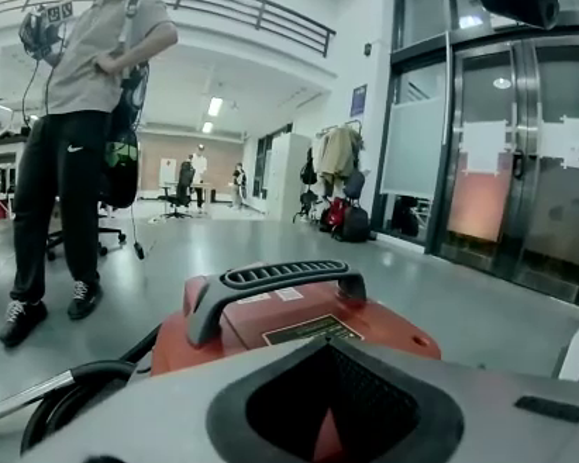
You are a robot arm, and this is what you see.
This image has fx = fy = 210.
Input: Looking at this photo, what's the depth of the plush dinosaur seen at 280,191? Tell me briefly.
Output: I don't see the plush dinosaur anywhere in the frame.
